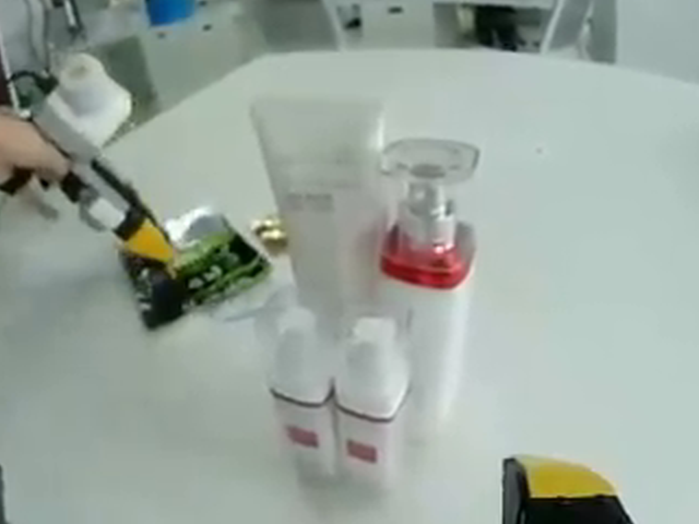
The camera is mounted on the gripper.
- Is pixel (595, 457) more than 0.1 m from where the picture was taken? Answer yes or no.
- yes
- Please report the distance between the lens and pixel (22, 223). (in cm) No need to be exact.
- 55 cm
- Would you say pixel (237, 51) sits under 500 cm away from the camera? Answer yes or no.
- yes
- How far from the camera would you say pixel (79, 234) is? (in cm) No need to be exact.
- 50 cm
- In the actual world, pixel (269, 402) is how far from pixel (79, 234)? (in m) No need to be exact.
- 0.37 m
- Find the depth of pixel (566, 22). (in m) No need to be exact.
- 1.51 m
